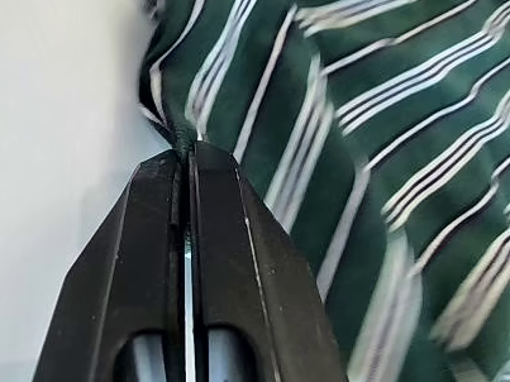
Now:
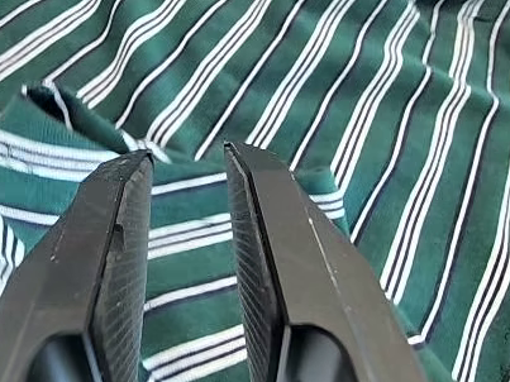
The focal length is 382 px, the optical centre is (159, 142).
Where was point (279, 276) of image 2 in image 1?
on the gripper
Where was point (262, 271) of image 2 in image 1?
on the gripper
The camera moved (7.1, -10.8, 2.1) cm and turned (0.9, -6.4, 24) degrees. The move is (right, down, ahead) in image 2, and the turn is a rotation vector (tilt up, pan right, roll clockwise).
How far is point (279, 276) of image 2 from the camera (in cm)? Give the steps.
Same point in image 1: it moves with the camera, so can't triangulate
Depth: about 5.8 cm
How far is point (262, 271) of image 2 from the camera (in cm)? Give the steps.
Same point in image 1: it moves with the camera, so can't triangulate
Depth: about 6.1 cm
